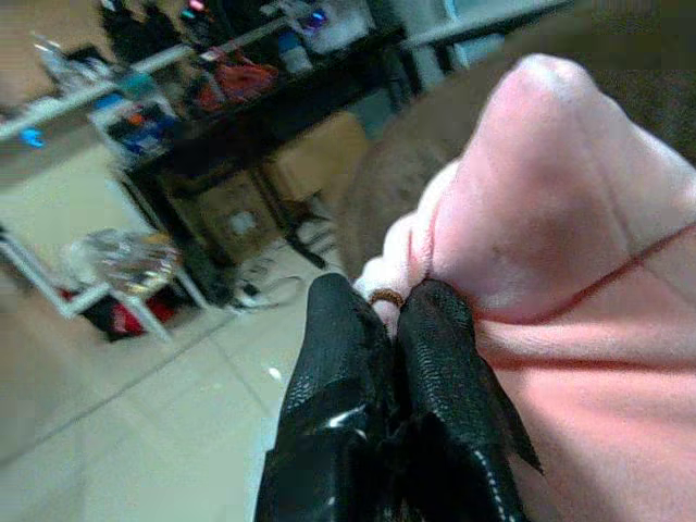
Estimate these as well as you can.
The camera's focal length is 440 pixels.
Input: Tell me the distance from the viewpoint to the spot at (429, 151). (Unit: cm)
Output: 67.7 cm
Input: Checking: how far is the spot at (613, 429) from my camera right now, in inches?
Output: 3.2 in
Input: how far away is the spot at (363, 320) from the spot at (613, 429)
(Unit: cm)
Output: 5.1 cm
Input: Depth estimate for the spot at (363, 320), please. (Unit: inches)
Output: 3.0 in
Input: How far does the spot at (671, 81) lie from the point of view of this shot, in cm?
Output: 48.0 cm
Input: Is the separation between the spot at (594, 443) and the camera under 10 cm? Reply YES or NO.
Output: YES
